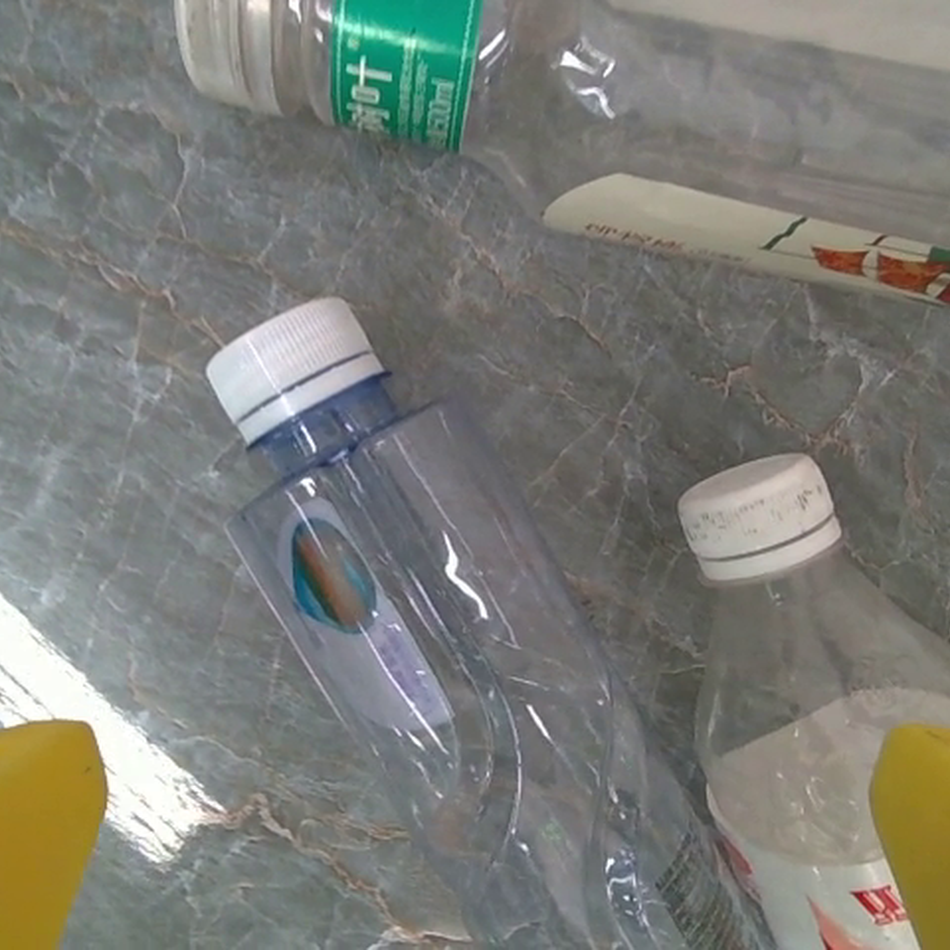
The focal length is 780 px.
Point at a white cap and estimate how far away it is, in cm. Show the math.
Pixel: (759, 519)
Edge pixels: (688, 542), (829, 495)
Size in pixels = sqrt((829 - 688)^2 + (542 - 495)^2) = 149 px
True size ≈ 3.0 cm
Depth = focal length * true size / size in pixels = 780 * 3.0 / 149 = 15.7 cm
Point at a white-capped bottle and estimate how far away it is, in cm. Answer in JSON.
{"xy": [820, 664], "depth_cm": 15.5}
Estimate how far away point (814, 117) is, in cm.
14.1
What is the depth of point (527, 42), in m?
0.14
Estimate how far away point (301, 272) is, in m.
0.18
